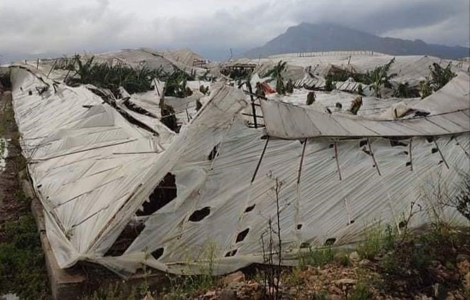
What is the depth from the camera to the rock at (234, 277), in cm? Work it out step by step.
Edge pixels: (222, 281), (244, 275)
Physical size across the view ~ 20.7 cm
Size in pixels = sqrt((244 - 222)**2 + (281 - 275)**2) = 23 px
Focal length ~ 460 px
Distance = focal length * physical size / size in pixels = 460 * 20.7 / 23 = 414.0 cm
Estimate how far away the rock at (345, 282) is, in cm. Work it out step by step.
Edge pixels: (333, 281), (357, 281)
Physical size across the view ~ 17.2 cm
Size in pixels = 357 - 333 = 24 px
Distance = focal length * physical size / size in pixels = 460 * 17.2 / 24 = 329.7 cm
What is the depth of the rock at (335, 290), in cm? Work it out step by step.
Edge pixels: (328, 288), (344, 288)
Physical size across the view ~ 10.9 cm
Size in pixels = 344 - 328 = 16 px
Distance = focal length * physical size / size in pixels = 460 * 10.9 / 16 = 313.4 cm
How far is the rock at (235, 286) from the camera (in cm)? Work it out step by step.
Edge pixels: (227, 287), (244, 285)
Physical size across the view ~ 12.7 cm
Size in pixels = sqrt((244 - 227)**2 + (287 - 285)**2) = 17 px
Distance = focal length * physical size / size in pixels = 460 * 12.7 / 17 = 343.6 cm
